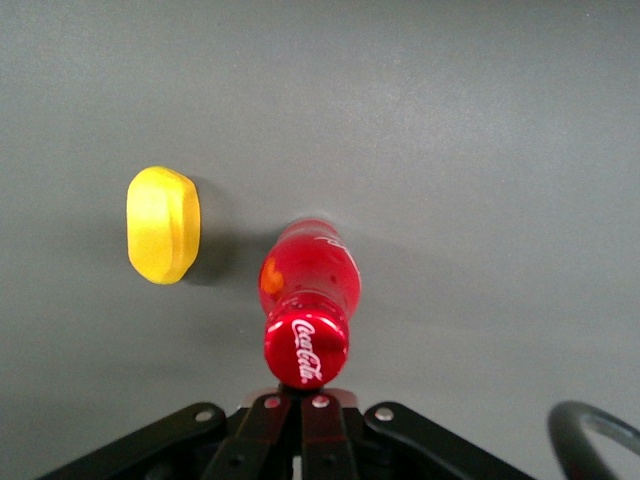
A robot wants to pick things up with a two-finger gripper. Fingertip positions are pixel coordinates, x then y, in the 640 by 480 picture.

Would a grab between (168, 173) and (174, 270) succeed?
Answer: No

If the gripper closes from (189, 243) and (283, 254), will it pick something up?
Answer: No

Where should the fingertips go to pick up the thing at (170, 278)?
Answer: [[164, 158], [178, 284]]

